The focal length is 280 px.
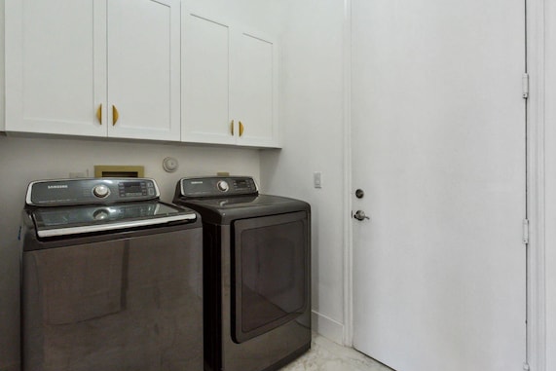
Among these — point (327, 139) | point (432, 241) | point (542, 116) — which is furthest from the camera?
point (327, 139)

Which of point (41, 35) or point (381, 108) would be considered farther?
point (381, 108)

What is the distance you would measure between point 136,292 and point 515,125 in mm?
1818

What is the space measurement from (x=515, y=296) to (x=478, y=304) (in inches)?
6.5

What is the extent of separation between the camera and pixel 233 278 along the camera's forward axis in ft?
5.07

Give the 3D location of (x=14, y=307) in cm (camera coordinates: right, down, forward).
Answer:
(-145, 67, 160)

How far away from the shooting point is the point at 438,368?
1554 mm

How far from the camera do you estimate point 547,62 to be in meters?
1.16

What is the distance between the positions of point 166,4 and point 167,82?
1.53 ft

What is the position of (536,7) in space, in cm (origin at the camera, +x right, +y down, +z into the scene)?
(110, -76, 117)

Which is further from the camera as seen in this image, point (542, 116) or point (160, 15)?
point (160, 15)

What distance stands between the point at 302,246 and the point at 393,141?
0.88 meters

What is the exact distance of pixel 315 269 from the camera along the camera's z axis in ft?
7.20

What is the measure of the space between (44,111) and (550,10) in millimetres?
2317

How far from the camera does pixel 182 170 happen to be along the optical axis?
84.7 inches

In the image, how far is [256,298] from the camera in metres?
1.65

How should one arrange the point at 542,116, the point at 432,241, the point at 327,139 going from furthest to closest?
the point at 327,139 → the point at 432,241 → the point at 542,116

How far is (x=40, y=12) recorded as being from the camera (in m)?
1.35

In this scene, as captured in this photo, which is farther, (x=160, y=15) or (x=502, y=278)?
(x=160, y=15)

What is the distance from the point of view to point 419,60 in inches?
61.5

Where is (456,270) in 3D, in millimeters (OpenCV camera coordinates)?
(921, 435, 1473)

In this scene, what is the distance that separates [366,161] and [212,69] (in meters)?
1.22

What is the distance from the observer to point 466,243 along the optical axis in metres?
1.43
